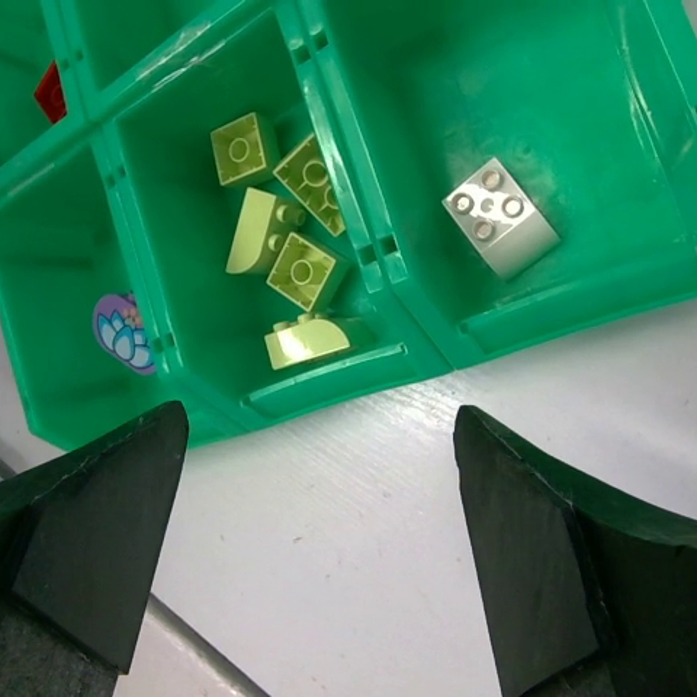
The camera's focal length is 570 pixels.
Input: Let's figure out how wide the white brick at (501,218) is.
A: 7 centimeters
B: 15 centimeters
C: 33 centimeters
D: 3 centimeters
Output: D: 3 centimeters
Input: Along whichever side is longest, how long is the white brick at (501,218)?
A: 5 centimeters
B: 3 centimeters
Output: A: 5 centimeters
Input: The white brick at (501,218) — depth?
A: 26 centimeters
B: 13 centimeters
C: 53 centimeters
D: 110 centimeters
Output: A: 26 centimeters
